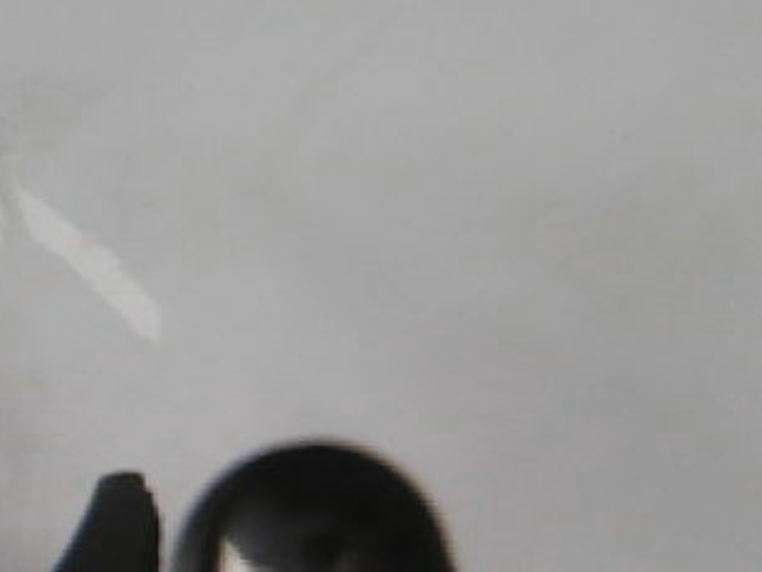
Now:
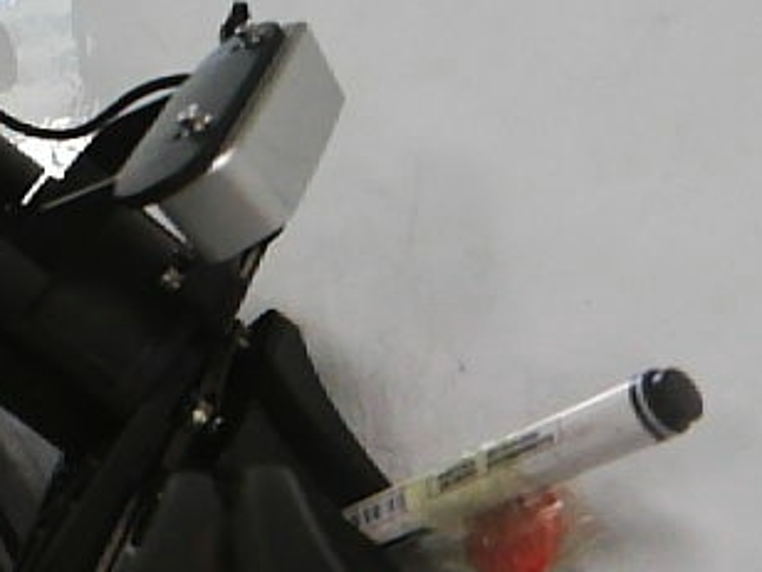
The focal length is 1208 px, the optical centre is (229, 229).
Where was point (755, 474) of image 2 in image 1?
[277, 223]
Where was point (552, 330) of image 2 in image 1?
[21, 10]
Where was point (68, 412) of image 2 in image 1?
out of view
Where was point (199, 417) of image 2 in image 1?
out of view
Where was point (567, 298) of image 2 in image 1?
out of view
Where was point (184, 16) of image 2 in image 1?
out of view
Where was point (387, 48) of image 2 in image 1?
out of view
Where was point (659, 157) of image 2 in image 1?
out of view
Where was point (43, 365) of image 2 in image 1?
out of view
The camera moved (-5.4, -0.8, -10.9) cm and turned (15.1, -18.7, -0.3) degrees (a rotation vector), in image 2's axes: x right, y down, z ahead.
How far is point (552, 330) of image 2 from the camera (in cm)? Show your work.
Same point in image 1: (21, 10)
Lens distortion: small
With the camera's turn undone = (21, 10) rotated by (-15.1, 18.7, 0.3) degrees = (422, 334)
Shift in x = 422 - 552 = -130 px
Pixels from centre = 422 - 229 = 193 px
Depth = (focal length * move right - pixels from centre * move ahead) / shift = (1208 * (-5.4) - 193 * (-10.9)) / (-130) = (-6523.2 - (-2103.7)) / (-130) = -4419.5 / (-130) = 34.0 cm
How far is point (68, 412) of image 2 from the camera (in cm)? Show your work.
Same point in image 1: out of view, so can't triangulate
Depth by eye: about 29.4 cm
